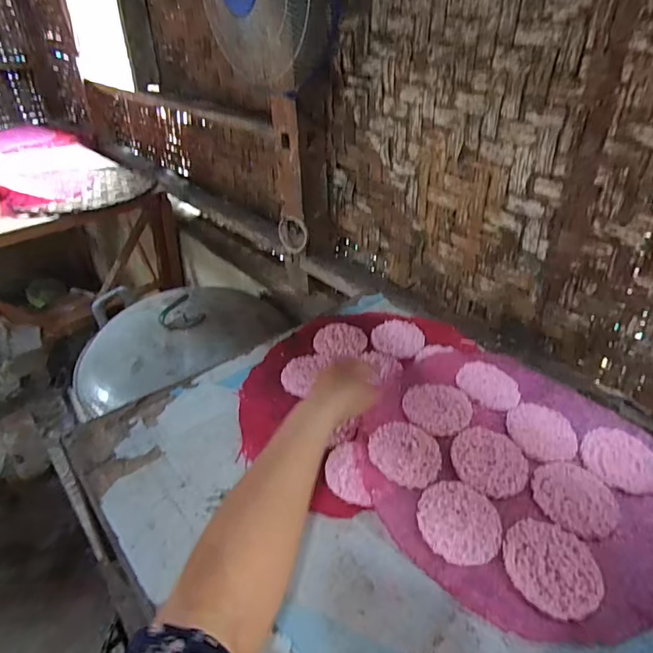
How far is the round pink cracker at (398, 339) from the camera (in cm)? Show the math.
Edges: (370, 339), (425, 339)
True size ~ 8.4 cm
Size in pixels = 425 - 370 = 55 px
Focal length ~ 470 px
Distance = focal length * true size / size in pixels = 470 * 8.4 / 55 = 71.8 cm
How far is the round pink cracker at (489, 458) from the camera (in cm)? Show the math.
Edges: (451, 462), (528, 462)
True size ~ 8.5 cm
Size in pixels = 528 - 451 = 77 px
Distance = focal length * true size / size in pixels = 470 * 8.5 / 77 = 51.9 cm
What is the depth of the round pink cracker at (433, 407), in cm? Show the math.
Edges: (402, 409), (473, 409)
True size ~ 8.7 cm
Size in pixels = 473 - 402 = 71 px
Distance = focal length * true size / size in pixels = 470 * 8.7 / 71 = 57.6 cm
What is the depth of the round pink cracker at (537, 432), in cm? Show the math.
Edges: (507, 432), (575, 432)
True size ~ 8.1 cm
Size in pixels = 575 - 507 = 68 px
Distance = focal length * true size / size in pixels = 470 * 8.1 / 68 = 56.0 cm
